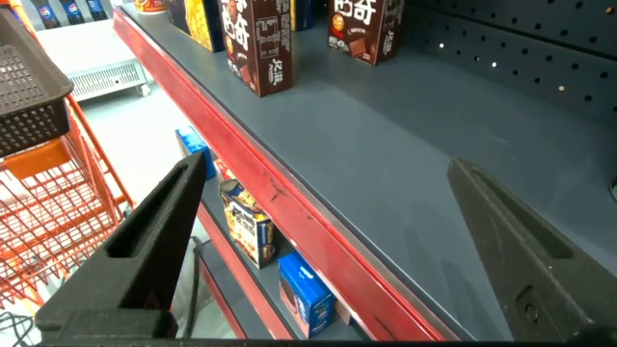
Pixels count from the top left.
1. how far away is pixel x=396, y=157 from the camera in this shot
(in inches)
11.3in
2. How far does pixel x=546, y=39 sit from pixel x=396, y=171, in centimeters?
24.7cm
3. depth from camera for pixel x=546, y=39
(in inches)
13.5in
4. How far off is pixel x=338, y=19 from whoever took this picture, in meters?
0.429m
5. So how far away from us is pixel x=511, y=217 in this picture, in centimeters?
9.0cm
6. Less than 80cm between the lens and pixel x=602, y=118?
yes
